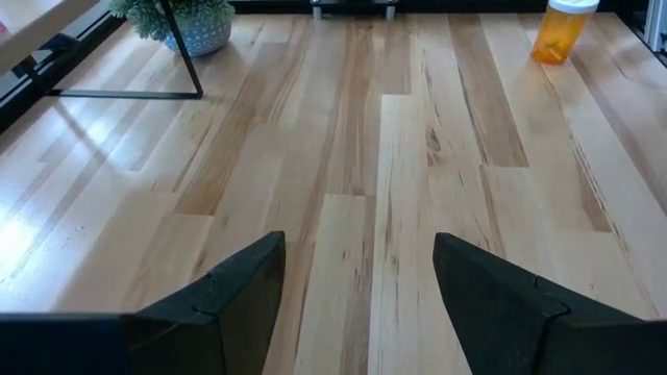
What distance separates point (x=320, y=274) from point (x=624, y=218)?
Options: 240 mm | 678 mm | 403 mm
240 mm
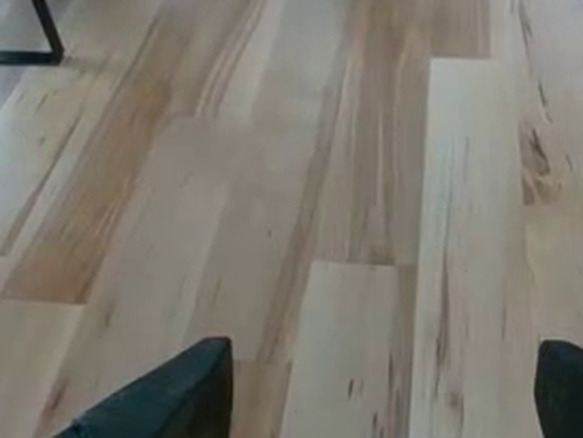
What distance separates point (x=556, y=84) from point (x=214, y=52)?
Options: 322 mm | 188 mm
188 mm
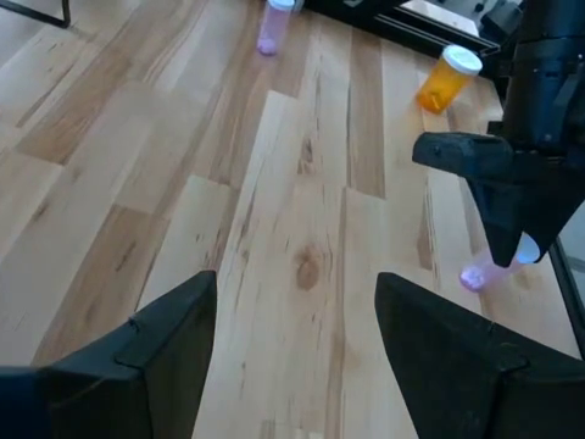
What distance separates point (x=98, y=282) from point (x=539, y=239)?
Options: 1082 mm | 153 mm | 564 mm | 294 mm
294 mm
